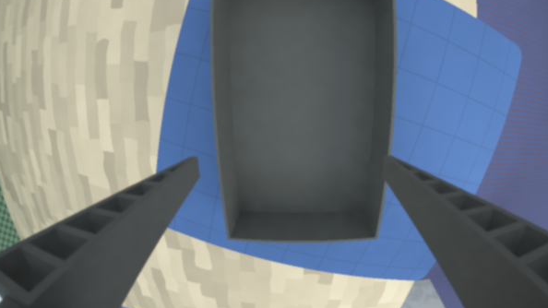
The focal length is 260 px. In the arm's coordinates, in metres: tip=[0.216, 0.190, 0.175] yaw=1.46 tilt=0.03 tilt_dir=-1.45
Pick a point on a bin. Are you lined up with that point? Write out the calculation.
Bin: at (302, 101)
Spot straight below the gripper: (294, 112)
Gap right in the picture ≈ 0.009 m
Gap up in the picture ≈ 0.012 m
Picture right, in the arm's axes = (cos(yaw), sin(yaw)) = (cos(1.46), sin(1.46)) = (0.111, 0.994)
Picture up, in the arm's axes = (-sin(yaw), cos(yaw)) = (-0.994, 0.111)
Move = gap right × picture right + gap up × picture up = 0.009 × (0.111, 0.994) + 0.012 × (-0.994, 0.111) = (-0.011, 0.010) m
Target = tip + move = (0.216, 0.190) + (-0.011, 0.010) = (0.205, 0.200) m
Distance to move = √((-0.011)² + 0.010²) = 0.015 m
Lined up (within 0.02 m)? 0.015 < 0.02, so yes
